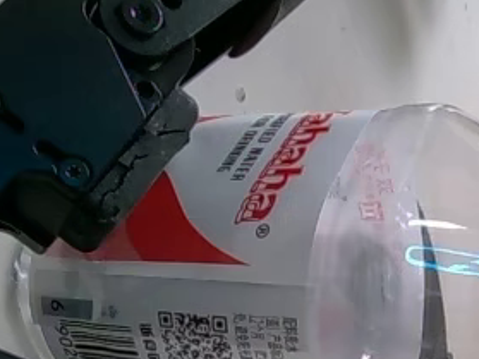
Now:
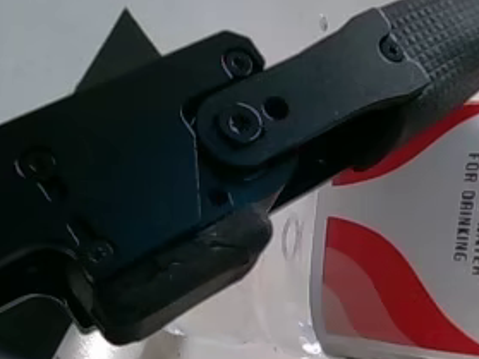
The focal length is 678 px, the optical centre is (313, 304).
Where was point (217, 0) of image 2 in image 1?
hidden
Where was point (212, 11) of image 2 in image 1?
hidden
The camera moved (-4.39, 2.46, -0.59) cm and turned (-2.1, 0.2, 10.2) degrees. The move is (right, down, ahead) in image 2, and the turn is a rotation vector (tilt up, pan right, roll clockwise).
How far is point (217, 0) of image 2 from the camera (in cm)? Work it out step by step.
Same point in image 1: hidden, so can't triangulate
Estimated depth ≈ 18.9 cm
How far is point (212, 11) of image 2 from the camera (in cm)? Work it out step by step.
Same point in image 1: hidden, so can't triangulate
Estimated depth ≈ 18.8 cm
